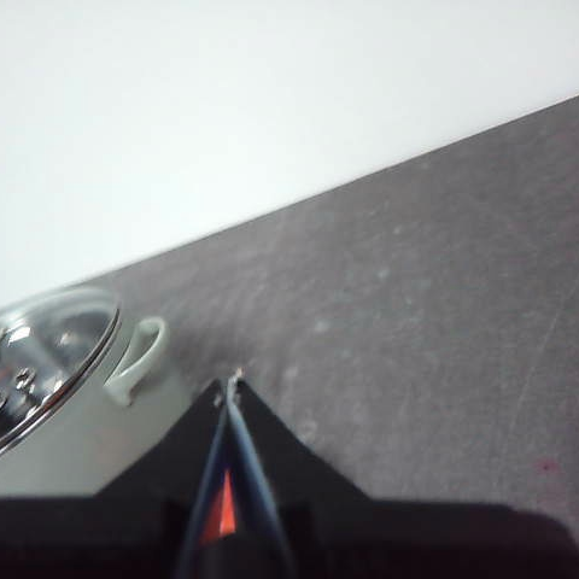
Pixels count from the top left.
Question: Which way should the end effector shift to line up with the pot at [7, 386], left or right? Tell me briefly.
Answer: My answer: left.

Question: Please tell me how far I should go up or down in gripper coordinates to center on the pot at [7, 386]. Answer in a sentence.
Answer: Go 7 inches down.

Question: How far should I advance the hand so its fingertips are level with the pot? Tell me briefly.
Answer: Looks like 11 inches.

